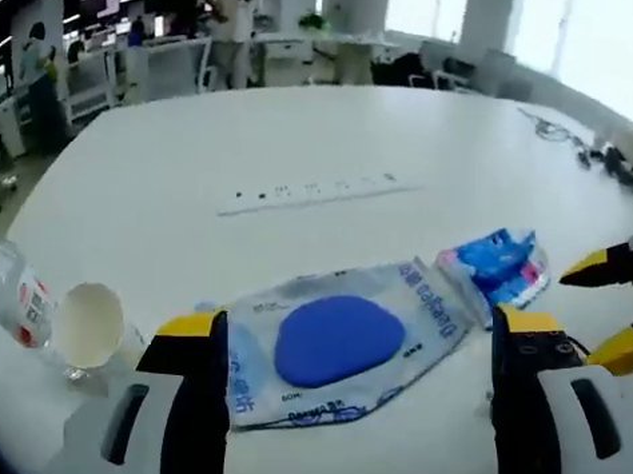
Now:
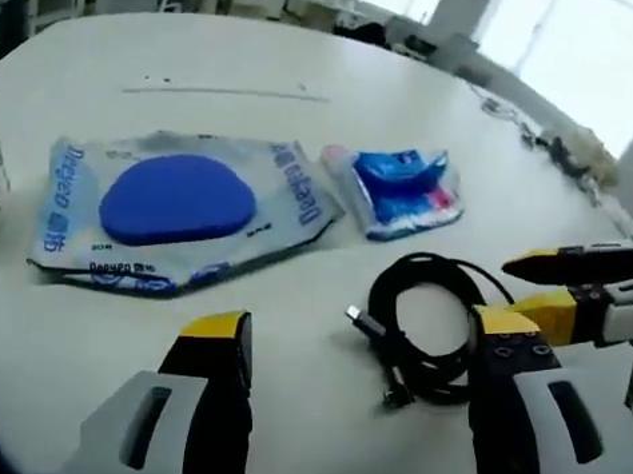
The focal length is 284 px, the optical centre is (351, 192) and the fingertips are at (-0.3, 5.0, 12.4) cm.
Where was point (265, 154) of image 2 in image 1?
[396, 277]
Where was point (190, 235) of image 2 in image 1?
[359, 369]
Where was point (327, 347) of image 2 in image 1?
[472, 420]
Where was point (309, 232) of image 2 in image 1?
[450, 344]
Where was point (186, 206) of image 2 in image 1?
[351, 347]
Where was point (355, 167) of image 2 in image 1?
[472, 277]
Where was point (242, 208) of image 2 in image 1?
[395, 336]
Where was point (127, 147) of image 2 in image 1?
[270, 298]
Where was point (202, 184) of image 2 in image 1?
[353, 322]
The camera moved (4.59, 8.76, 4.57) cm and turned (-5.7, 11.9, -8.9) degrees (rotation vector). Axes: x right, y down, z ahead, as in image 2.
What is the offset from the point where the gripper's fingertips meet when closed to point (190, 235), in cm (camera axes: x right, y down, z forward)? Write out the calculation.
Match in image 1: (359, 369)
Lens distortion: too large to triangulate
Depth by eye: about 14.8 cm
Right of the camera: about -9.6 cm
Down from the camera: about 2.6 cm
Offset = (right, down, depth) - fingertips = (-9.6, 2.6, 14.8) - (-0.3, 5.0, 12.4) = (-9.3, -2.4, 2.4) cm
Would the fingertips close on that exact spot? no
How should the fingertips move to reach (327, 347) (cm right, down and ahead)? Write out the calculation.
Match in image 1: (472, 420)
Lens distortion: too large to triangulate
Depth by eye: about 13.8 cm
Right of the camera: about -1.3 cm
Down from the camera: about 8.4 cm
Offset = (right, down, depth) - fingertips = (-1.3, 8.4, 13.8) - (-0.3, 5.0, 12.4) = (-1.0, 3.4, 1.4) cm
Would the fingertips close on that exact spot? no
